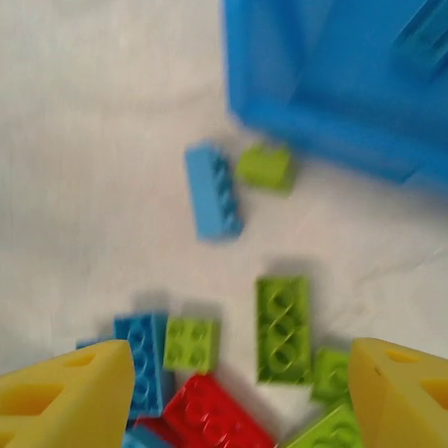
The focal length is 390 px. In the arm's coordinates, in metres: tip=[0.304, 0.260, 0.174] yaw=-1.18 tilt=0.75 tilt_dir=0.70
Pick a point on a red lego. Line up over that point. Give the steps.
Red lego: pixel (203, 414)
Where the gripper would land: (305, 329)
Offset right in the image ~ -0.063 m
Offset up in the image ~ -0.050 m
Image right, in the arm's axes = (cos(yaw), sin(yaw)) = (cos(-1.18), sin(-1.18)) = (0.381, -0.925)
Image up, in the arm's axes = (-sin(yaw), cos(yaw)) = (0.925, 0.381)
Move = offset right * image right + offset up * image up = -0.063 * (0.381, -0.925) + (-0.050) * (0.925, 0.381) = (-0.070, 0.039) m
New position = tip + move = (0.304, 0.260) + (-0.070, 0.039) = (0.234, 0.299) m
Distance to move = sqrt((-0.070)**2 + 0.039**2) = 0.080 m
Lined up before moving (within 0.02 m)? 0.080 >= 0.02, so no
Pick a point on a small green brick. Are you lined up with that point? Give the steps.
Small green brick: pixel (193, 339)
Where the gripper would land: (305, 329)
Offset right in the image ~ -0.072 m
Offset up in the image ~ -0.006 m
Image right, in the arm's axes = (cos(yaw), sin(yaw)) = (cos(-1.18), sin(-1.18)) = (0.381, -0.925)
Image up, in the arm's axes = (-sin(yaw), cos(yaw)) = (0.925, 0.381)
Move = offset right * image right + offset up * image up = -0.072 * (0.381, -0.925) + (-0.006) * (0.925, 0.381) = (-0.033, 0.064) m
New position = tip + move = (0.304, 0.260) + (-0.033, 0.064) = (0.271, 0.324) m
Distance to move = sqrt((-0.033)**2 + 0.064**2) = 0.072 m
Lined up (within 0.02 m)? 0.072 >= 0.02, so no
